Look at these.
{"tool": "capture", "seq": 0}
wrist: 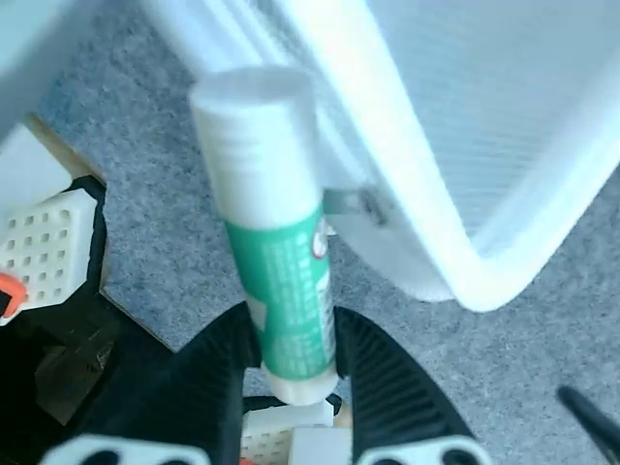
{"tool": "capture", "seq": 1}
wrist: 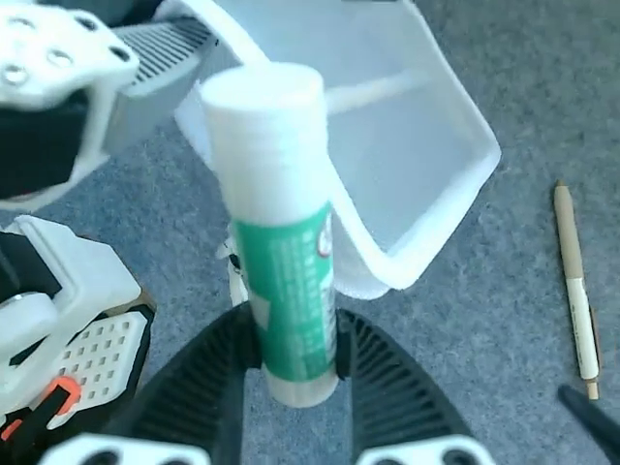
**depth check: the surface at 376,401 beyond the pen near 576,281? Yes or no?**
no

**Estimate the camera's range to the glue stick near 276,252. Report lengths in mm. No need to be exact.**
Roughly 92 millimetres.

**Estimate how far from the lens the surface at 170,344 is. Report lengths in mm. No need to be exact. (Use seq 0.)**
247 millimetres, roughly.

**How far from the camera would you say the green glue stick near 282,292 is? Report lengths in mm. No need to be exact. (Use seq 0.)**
About 99 millimetres.

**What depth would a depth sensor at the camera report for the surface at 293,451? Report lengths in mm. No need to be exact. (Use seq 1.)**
Somewhere near 284 millimetres.

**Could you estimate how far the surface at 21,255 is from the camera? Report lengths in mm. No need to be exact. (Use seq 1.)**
186 millimetres or so.

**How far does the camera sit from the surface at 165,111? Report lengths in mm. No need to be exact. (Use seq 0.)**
It's 197 millimetres away.

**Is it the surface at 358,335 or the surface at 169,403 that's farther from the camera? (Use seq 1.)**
Farther: the surface at 358,335

